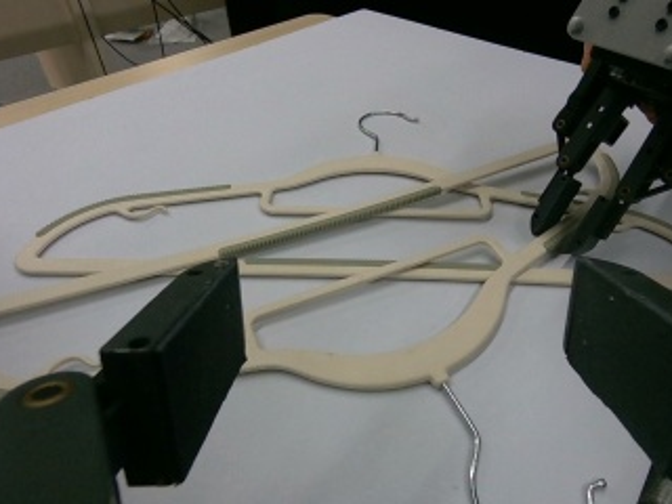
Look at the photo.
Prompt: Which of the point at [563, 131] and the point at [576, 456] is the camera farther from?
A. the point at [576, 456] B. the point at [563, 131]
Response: B

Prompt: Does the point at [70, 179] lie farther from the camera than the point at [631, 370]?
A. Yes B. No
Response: A

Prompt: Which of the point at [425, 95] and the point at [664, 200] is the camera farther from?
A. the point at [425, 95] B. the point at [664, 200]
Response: A

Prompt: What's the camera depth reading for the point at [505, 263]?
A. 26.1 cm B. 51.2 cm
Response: A

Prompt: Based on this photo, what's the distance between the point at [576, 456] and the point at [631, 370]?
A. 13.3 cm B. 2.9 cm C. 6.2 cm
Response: A

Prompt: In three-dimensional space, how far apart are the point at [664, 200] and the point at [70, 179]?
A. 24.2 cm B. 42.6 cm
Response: B

